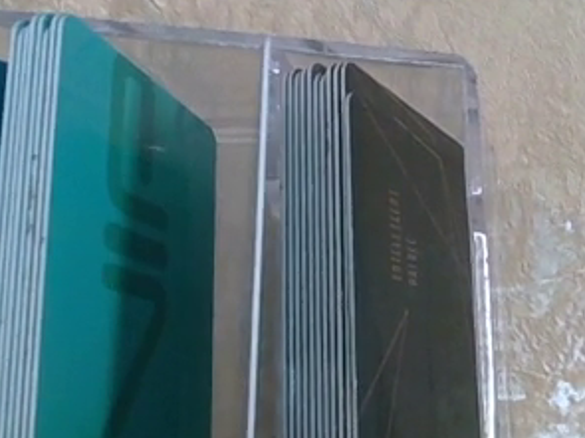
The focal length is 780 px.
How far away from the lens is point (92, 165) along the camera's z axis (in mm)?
104

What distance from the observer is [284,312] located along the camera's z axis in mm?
110

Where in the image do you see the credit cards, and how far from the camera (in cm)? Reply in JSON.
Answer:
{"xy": [106, 268], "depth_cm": 10.6}

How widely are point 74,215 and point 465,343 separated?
0.066 m

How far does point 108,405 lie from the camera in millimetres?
103

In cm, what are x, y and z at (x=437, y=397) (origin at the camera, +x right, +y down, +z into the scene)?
(2.2, 2.7, 11.9)

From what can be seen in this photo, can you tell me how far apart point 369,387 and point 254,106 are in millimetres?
81

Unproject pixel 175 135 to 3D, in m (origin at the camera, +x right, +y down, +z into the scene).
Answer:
(-0.020, -0.014, 0.130)

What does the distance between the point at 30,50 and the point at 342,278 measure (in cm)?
5.3

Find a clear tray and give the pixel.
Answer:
[377, 68]

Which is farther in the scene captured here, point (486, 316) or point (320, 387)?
point (486, 316)

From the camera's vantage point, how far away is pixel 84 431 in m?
0.098

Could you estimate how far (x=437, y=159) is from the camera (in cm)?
13.1

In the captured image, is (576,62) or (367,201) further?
(576,62)

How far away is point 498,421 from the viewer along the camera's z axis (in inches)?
6.33

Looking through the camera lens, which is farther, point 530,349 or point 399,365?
point 530,349

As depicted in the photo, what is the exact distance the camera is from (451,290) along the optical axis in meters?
0.127

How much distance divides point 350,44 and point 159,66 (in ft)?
0.143

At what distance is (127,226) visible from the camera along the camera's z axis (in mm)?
112
